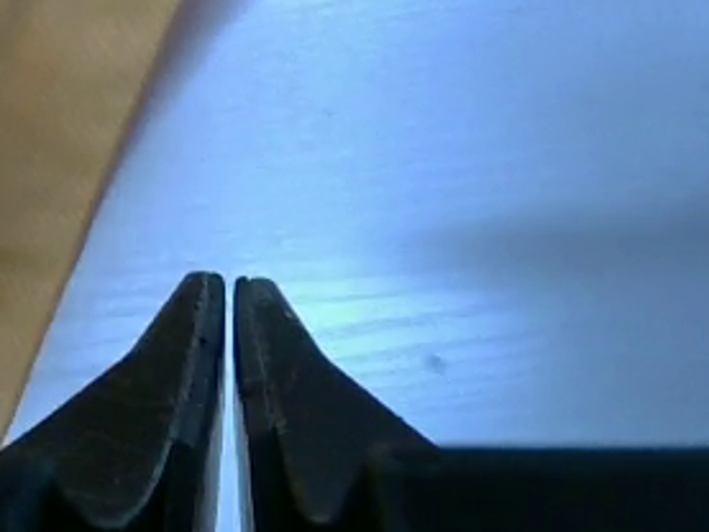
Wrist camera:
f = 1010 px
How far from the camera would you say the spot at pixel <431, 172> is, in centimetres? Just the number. 22.4
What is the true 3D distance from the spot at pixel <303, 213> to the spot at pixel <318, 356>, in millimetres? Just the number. 124
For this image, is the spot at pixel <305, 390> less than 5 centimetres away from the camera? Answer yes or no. no
